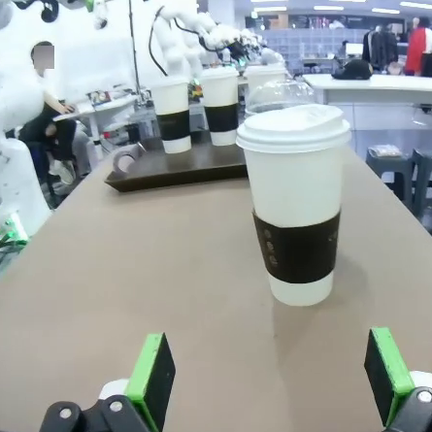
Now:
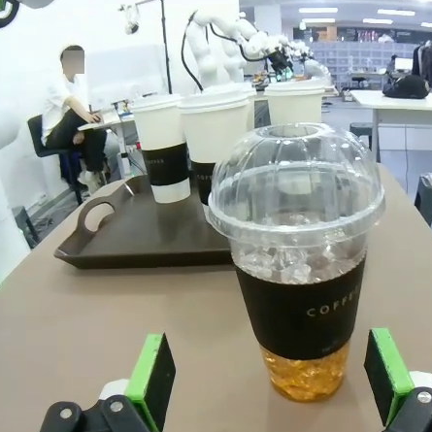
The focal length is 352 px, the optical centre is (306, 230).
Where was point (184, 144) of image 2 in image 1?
[188, 110]
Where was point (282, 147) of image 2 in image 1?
[277, 88]
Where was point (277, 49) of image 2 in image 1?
[236, 39]
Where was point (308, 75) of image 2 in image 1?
[264, 62]
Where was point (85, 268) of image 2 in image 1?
[126, 191]
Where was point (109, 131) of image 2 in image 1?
[78, 122]
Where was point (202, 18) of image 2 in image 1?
[169, 14]
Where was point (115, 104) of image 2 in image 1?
[88, 94]
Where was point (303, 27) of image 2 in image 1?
[255, 16]
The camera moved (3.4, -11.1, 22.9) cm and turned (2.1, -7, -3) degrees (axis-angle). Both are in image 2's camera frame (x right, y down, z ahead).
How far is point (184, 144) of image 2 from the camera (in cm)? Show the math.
In image 1: (188, 110)
Lens distortion: too large to triangulate
Depth by eye ≈ 52.1 cm
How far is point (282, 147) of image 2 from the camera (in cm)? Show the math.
In image 1: (277, 88)
Lens distortion: too large to triangulate
Depth by eye ≈ 16.3 cm
